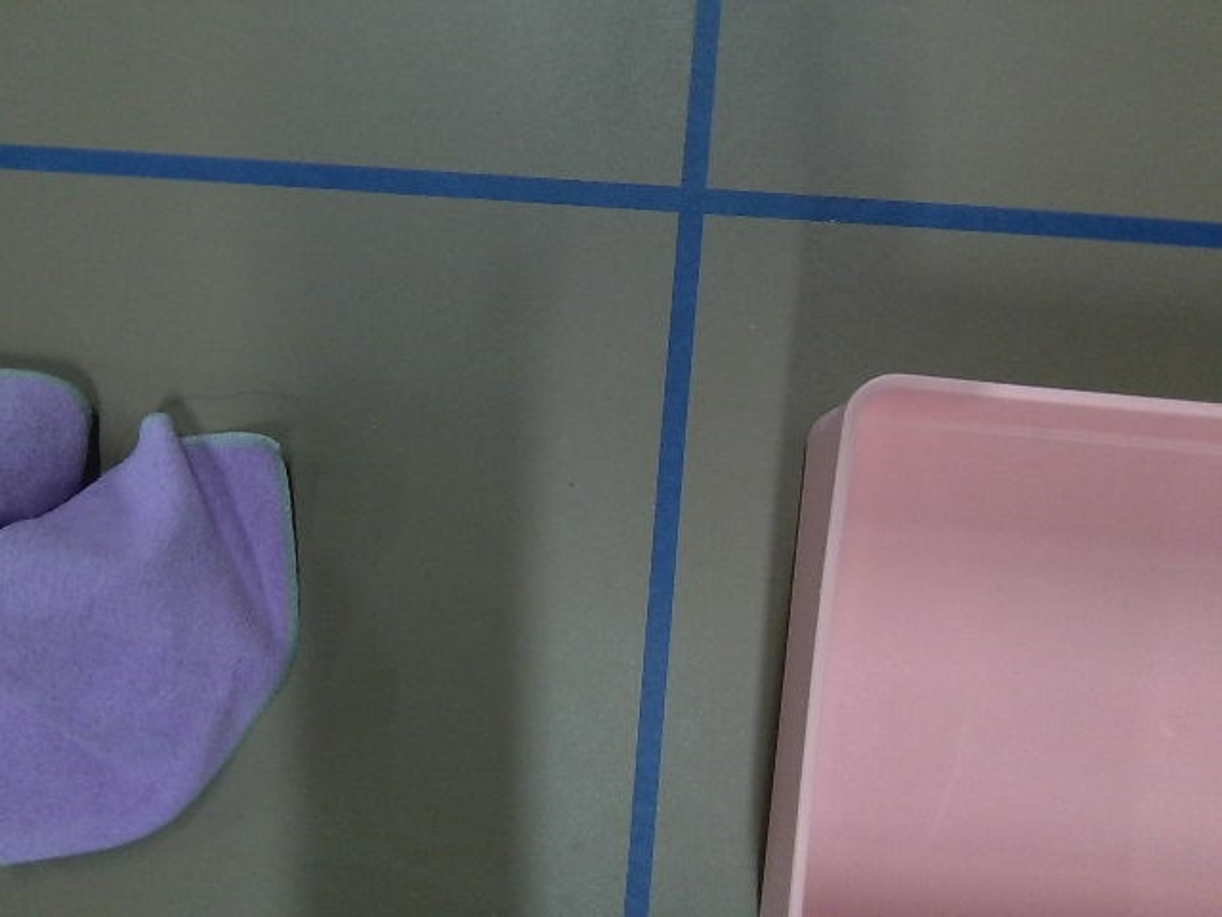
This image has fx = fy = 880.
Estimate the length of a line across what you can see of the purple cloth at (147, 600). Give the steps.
Actual size ≈ 16.8 cm
Endpoints: (147, 419), (147, 831)
Apparent size = 831 − 419 = 412 px
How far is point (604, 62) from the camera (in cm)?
35.1
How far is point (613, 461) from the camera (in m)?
0.357
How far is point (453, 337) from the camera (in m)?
0.358
